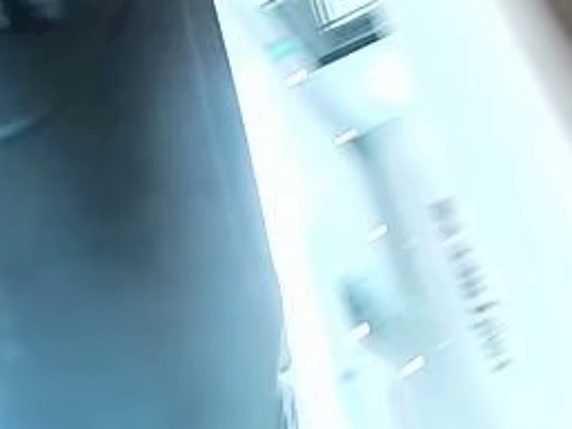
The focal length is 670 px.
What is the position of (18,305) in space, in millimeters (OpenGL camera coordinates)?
(-22, -7, -61)

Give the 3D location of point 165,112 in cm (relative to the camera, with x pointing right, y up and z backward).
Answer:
(-1.0, 0.9, -5.8)

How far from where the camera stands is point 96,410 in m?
0.07

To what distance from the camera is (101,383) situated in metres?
0.07

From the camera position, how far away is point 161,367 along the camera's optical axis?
0.07 metres

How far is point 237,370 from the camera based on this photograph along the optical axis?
74 mm

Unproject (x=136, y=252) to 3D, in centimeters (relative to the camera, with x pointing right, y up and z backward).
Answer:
(-1.2, -0.3, -6.0)

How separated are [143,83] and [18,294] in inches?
0.79

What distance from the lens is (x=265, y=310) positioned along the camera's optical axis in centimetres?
7.7

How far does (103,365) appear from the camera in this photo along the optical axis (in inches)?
2.58

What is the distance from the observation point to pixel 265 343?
0.08 m

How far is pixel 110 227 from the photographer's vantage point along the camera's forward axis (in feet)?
0.19

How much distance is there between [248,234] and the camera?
7.1 centimetres
